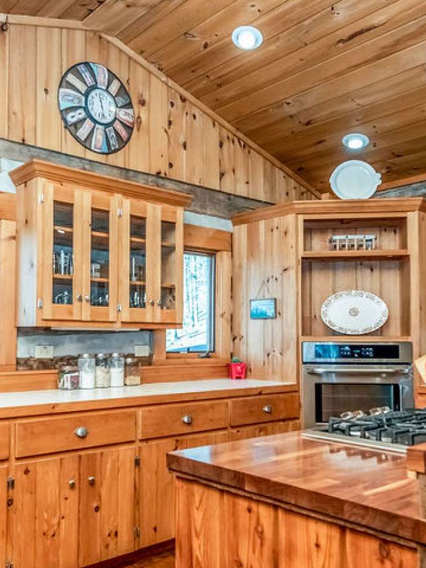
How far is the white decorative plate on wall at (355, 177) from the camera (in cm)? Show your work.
Endpoints: (329, 179), (381, 179)
Actual span ~ 38.7 cm
Span in pixels = 381 - 329 = 52 px
Focal length ~ 570 px
Distance from the camera = focal length * actual span / span in pixels = 570 * 38.7 / 52 = 424.2 cm
